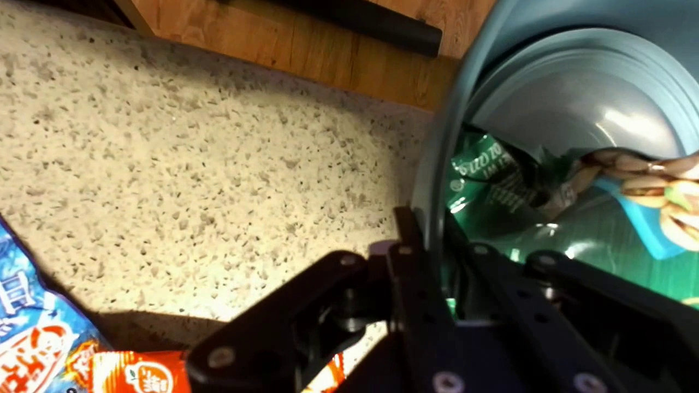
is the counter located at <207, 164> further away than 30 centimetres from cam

no

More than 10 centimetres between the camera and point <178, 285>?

yes

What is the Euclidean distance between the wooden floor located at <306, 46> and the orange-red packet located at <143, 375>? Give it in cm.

approximately 98.6 centimetres

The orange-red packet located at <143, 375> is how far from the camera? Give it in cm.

approximately 20.3 centimetres

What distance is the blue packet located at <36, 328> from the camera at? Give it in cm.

approximately 20.1 centimetres

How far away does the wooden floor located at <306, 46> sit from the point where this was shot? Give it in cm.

approximately 105.8 centimetres

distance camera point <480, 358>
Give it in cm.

approximately 8.6 centimetres

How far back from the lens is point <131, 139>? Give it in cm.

approximately 21.7 centimetres

